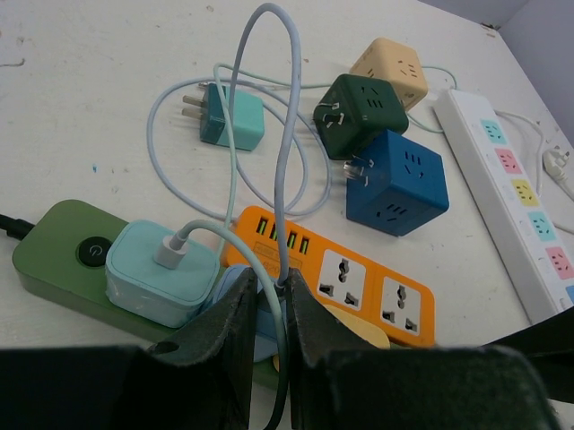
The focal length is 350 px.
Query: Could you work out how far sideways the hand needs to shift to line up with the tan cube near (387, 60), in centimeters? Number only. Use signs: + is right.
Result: +10.2
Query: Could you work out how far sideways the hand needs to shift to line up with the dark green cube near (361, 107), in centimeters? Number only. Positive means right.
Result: +6.6
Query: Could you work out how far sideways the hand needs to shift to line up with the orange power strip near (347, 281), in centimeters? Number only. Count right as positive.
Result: +4.5
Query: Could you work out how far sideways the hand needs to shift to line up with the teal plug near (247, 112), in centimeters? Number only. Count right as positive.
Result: -2.5
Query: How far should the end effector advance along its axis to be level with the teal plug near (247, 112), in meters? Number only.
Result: 0.158
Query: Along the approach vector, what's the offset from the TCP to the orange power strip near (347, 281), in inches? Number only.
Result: 1.7
